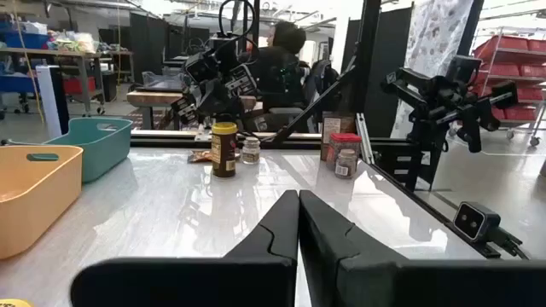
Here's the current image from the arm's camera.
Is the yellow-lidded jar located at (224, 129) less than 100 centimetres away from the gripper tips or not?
yes
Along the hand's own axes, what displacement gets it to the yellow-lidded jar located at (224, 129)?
10.8 centimetres left, 7.9 centimetres down and 42.4 centimetres forward
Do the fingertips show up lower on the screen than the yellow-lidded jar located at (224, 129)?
yes
